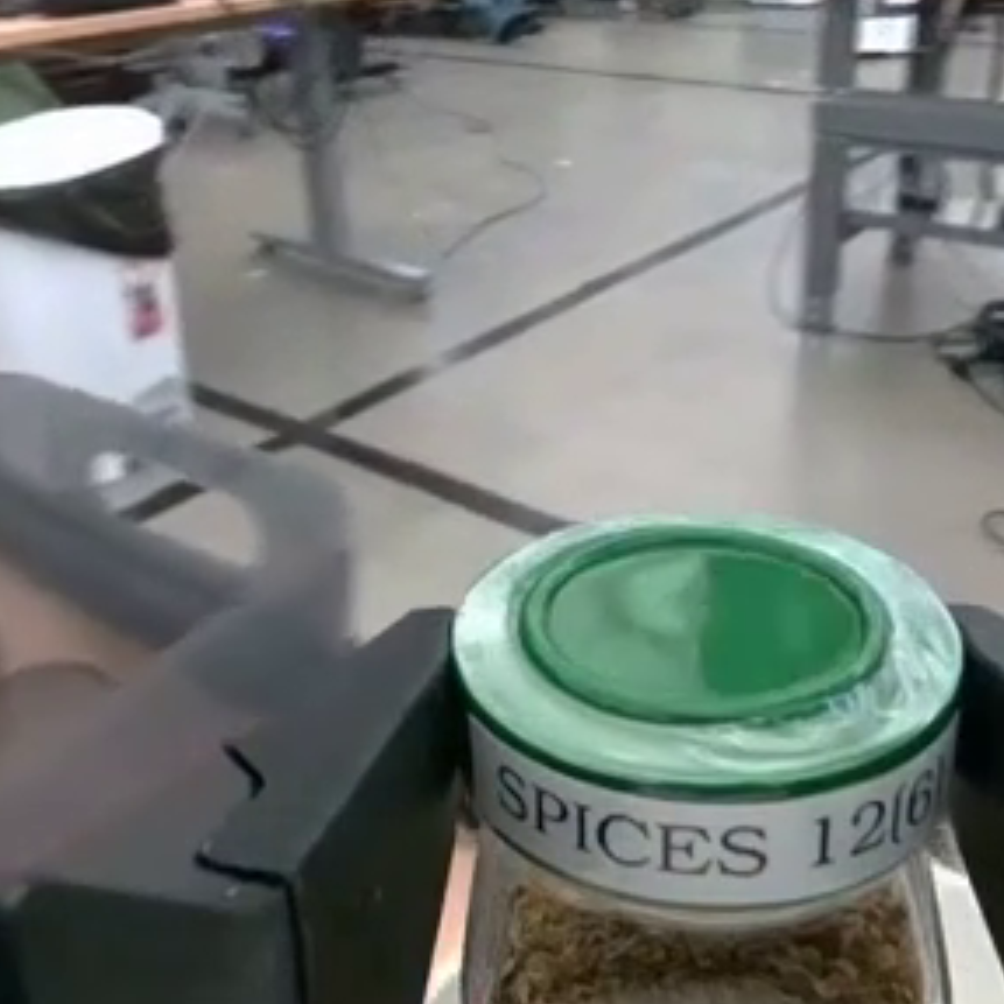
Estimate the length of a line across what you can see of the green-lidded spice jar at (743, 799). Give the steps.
Actual size ≈ 3.7 cm
Endpoints: (474, 799), (942, 799)
Size in pixels = 942 - 474 = 468 px
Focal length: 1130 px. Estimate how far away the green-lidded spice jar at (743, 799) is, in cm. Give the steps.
Distance from the camera = focal length * actual size / size in pixels = 1130 * 3.7 / 468 = 8.9 cm
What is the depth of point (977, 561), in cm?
180.5
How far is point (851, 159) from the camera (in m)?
2.482
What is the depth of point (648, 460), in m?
2.128
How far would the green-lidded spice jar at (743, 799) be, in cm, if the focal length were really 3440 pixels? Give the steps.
Distance from the camera = focal length * actual size / size in pixels = 3440 * 3.7 / 468 = 27.2 cm
